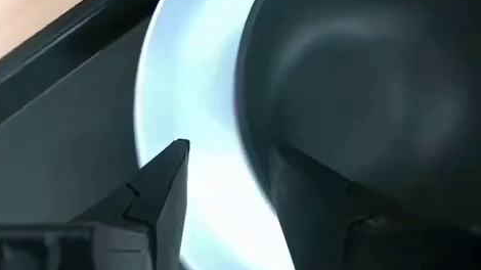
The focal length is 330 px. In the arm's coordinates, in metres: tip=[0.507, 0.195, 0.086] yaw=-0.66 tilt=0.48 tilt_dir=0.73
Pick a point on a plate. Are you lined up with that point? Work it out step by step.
Plate: at (184, 103)
Going straight down, the gripper lands at: (211, 151)
Error right in the picture ≈ -0.015 m
Error up in the picture ≈ 0.025 m
Picture right, in the arm's axes = (cos(yaw), sin(yaw)) = (cos(-0.66), sin(-0.66)) = (0.790, -0.613)
Picture up, in the arm's axes = (-sin(yaw), cos(yaw)) = (0.613, 0.790)
Move = error right × picture right + error up × picture up = -0.015 × (0.790, -0.613) + 0.025 × (0.613, 0.790) = (0.003, 0.029) m
New position = tip + move = (0.507, 0.195) + (0.003, 0.029) = (0.510, 0.224) m
Length of the move = √(0.003² + 0.029²) = 0.029 m
Lined up (within 0.02 m)? 0.029 ≥ 0.02, so no
